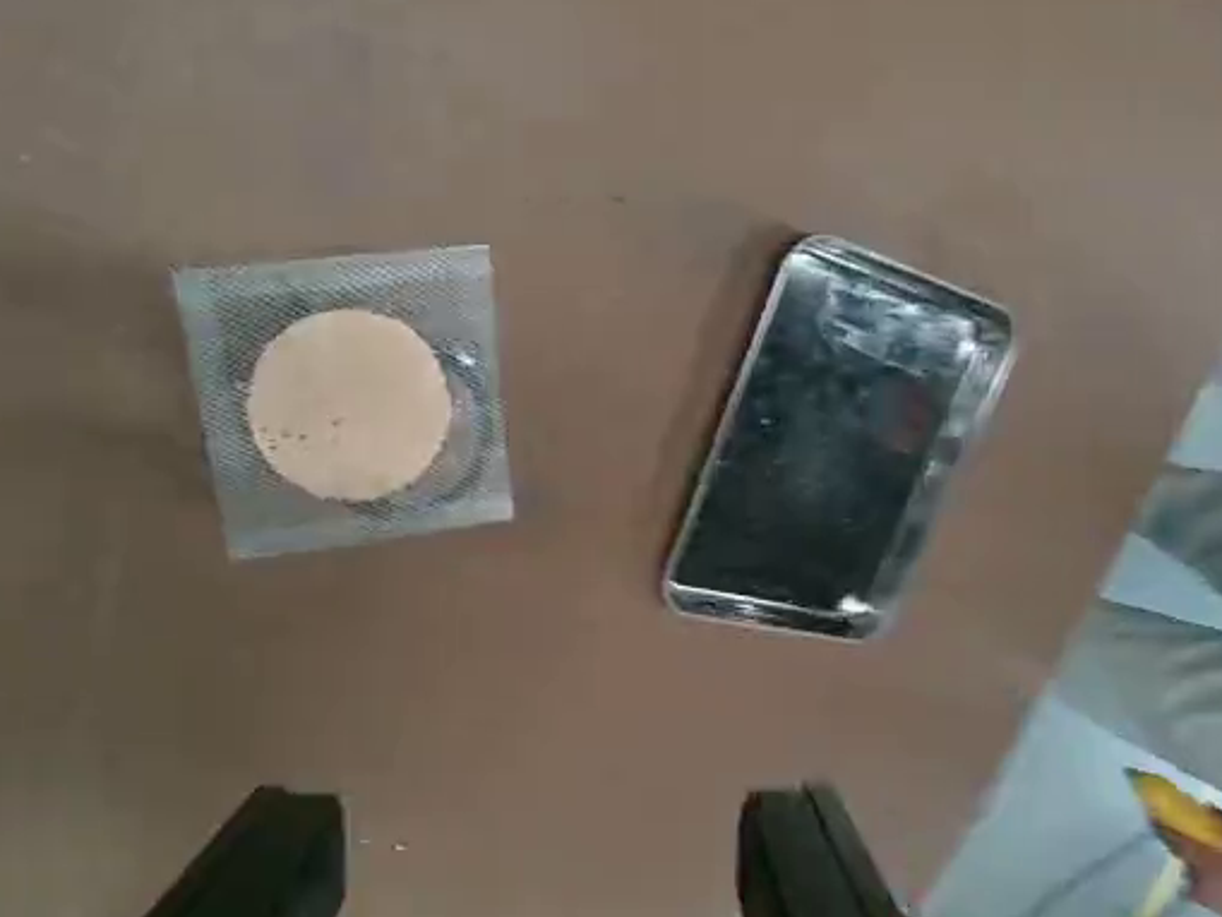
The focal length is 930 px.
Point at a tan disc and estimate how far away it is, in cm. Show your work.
Location: (346, 394)
Edge pixels: (248, 405), (450, 405)
Span in the image = 450 − 248 = 202 px
Real span ≈ 8.2 cm
Depth = focal length × real span ÷ span in the image = 930 × 8.2 ÷ 202 = 37.8 cm
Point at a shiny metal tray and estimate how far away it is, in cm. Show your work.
Location: (875, 370)
Edge pixels: (776, 625), (912, 271)
Span in the image = √((912 − 776)² + (625 − 271)²) = 379 px
Real span ≈ 26.5 cm
Depth = focal length × real span ÷ span in the image = 930 × 26.5 ÷ 379 = 65.0 cm
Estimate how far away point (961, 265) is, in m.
0.633
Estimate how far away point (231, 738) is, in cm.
56.6
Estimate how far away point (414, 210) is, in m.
0.491
